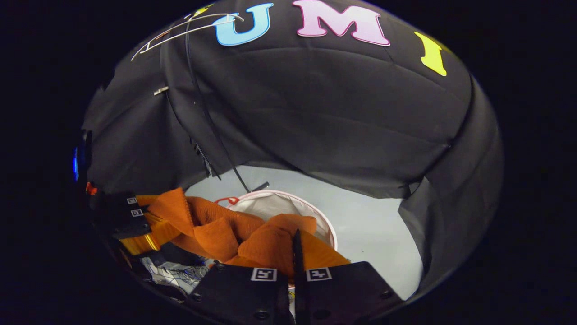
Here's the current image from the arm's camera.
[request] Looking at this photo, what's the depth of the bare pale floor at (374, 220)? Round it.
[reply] 88 centimeters
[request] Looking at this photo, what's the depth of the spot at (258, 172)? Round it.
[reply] 116 centimeters
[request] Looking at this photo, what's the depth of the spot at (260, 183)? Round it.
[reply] 111 centimeters
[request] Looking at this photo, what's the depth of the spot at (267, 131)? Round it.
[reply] 77 centimeters
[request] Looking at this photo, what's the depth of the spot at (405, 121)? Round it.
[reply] 45 centimeters
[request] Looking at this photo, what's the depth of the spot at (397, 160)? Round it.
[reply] 66 centimeters
